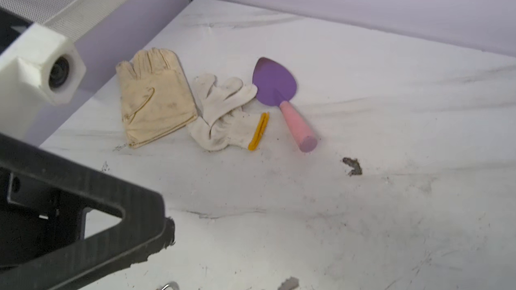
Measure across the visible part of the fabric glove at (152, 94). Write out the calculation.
Real size ≈ 13.3 cm
Endpoints: (121, 104), (187, 83)
Size in the image = √((187 - 121)² + (104 - 83)²) = 69 px
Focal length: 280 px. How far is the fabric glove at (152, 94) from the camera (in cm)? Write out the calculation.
Distance = focal length · real size / size in the image = 280 · 13.3 / 69 = 54.0 cm
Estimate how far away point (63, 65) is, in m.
0.149
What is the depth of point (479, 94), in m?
0.389
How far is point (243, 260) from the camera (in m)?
0.339
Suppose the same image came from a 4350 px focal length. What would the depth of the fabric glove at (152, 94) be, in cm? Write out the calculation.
Distance = focal length · real size / size in the image = 4350 · 13.3 / 69 = 838.5 cm
